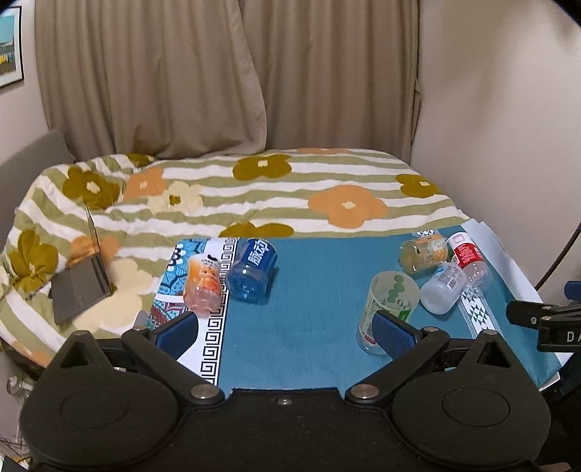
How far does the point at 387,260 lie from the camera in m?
0.48

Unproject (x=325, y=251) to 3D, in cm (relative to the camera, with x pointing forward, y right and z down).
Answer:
(50.0, 7.6, -0.2)

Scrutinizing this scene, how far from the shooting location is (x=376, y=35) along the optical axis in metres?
1.04

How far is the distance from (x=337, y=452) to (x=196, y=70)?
4.821 ft

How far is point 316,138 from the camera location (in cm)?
144.0

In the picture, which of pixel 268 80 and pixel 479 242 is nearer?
pixel 479 242

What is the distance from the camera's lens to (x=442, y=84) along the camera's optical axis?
96.5 centimetres

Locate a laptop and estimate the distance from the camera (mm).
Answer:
(85,280), 678 mm

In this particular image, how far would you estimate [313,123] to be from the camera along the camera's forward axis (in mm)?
1388

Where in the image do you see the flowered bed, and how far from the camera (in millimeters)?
[254,192], 1027 millimeters

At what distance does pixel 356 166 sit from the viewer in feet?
3.87

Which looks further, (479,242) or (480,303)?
(479,242)

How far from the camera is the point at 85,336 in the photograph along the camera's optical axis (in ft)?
0.26

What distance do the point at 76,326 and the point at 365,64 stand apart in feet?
5.50

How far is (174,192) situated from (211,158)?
296mm

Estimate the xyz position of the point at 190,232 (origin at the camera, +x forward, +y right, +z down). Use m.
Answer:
(0.860, -0.311, -0.066)

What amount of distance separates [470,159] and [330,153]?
69.3 cm

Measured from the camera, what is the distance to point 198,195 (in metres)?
1.05
